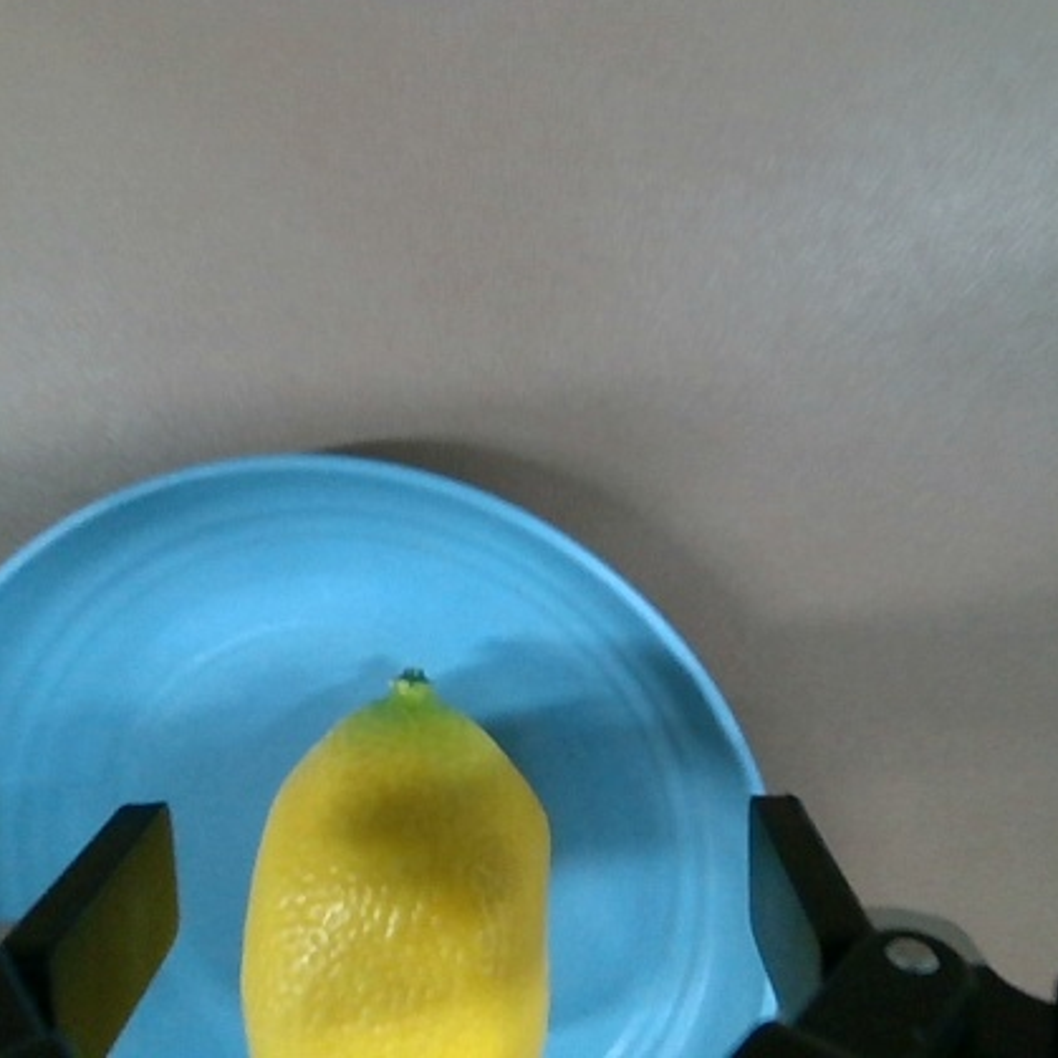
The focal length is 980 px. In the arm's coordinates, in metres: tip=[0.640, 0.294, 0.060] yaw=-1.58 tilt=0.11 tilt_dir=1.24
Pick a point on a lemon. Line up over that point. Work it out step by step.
Lemon: at (397, 905)
Where the gripper would land: (486, 751)
Gap right in the picture ≈ -0.013 m
Gap up in the picture ≈ -0.019 m
Picture right, in the arm's axes = (cos(yaw), sin(yaw)) = (cos(-1.58), sin(-1.58)) = (-0.009, -1.000)
Picture up, in the arm's axes = (-sin(yaw), cos(yaw)) = (1.000, -0.009)
Move = gap right × picture right + gap up × picture up = -0.013 × (-0.009, -1.000) + (-0.019) × (1.000, -0.009) = (-0.019, 0.013) m
New position = tip + move = (0.640, 0.294) + (-0.019, 0.013) = (0.621, 0.307) m
Length of the move = √((-0.019)² + 0.013²) = 0.023 m
Already lined up (within 0.02 m)? 0.023 ≥ 0.02, so no
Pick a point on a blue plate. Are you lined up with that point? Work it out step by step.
Blue plate: at (188, 630)
Where the gripper would land: (486, 751)
Gap right in the picture ≈ -0.072 m
Gap up in the picture ≈ 0.016 m
Picture right, in the arm's axes = (cos(yaw), sin(yaw)) = (cos(-1.58), sin(-1.58)) = (-0.009, -1.000)
Picture up, in the arm's axes = (-sin(yaw), cos(yaw)) = (1.000, -0.009)
Move = gap right × picture right + gap up × picture up = -0.072 × (-0.009, -1.000) + 0.016 × (1.000, -0.009) = (0.017, 0.072) m
New position = tip + move = (0.640, 0.294) + (0.017, 0.072) = (0.657, 0.366) m
Length of the move = √(0.017² + 0.072²) = 0.074 m
Lined up (within 0.02 m)? 0.074 ≥ 0.02, so no
